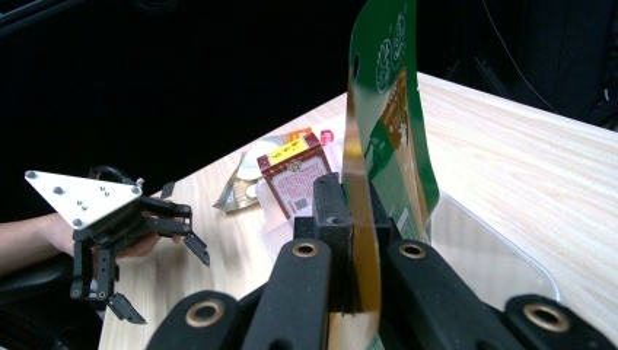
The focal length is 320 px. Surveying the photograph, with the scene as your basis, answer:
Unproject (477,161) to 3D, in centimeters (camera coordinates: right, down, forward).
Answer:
(19.9, -1.6, 37.3)

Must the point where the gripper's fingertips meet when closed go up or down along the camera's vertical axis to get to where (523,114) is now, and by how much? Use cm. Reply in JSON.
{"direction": "up", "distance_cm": 8.5}

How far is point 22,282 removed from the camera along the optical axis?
0.411 metres

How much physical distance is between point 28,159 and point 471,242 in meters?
1.254

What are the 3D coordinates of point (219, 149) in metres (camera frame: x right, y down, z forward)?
(-0.330, -0.094, 1.174)

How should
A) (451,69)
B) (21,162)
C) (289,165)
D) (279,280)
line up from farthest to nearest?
(451,69) → (21,162) → (289,165) → (279,280)

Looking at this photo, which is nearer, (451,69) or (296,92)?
(296,92)

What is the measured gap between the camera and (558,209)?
29.2 centimetres

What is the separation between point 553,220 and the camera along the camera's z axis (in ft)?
0.936

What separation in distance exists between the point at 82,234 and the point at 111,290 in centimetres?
6.4

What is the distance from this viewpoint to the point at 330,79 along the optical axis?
120.5 centimetres

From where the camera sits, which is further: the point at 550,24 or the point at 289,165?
the point at 550,24

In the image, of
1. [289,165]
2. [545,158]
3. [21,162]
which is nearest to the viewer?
[289,165]

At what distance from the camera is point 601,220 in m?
0.271

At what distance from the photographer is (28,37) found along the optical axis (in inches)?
33.44

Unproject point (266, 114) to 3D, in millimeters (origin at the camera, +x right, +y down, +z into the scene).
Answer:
(-158, -224, 1179)

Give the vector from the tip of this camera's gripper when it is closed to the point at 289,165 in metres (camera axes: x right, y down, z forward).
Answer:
(-0.026, -0.015, 0.172)

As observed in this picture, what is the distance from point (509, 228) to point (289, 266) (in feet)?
0.985

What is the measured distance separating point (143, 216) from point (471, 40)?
139.4cm

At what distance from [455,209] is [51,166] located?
1.209 m

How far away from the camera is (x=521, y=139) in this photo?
37.6cm

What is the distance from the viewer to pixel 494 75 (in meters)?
1.292

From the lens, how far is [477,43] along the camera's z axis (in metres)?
1.275

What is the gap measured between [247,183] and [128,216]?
6.55 inches

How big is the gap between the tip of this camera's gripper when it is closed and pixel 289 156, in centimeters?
17.2

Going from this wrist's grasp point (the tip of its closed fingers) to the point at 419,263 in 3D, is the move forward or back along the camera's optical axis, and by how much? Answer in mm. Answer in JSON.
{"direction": "back", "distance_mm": 46}

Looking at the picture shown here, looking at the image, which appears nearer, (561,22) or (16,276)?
(16,276)
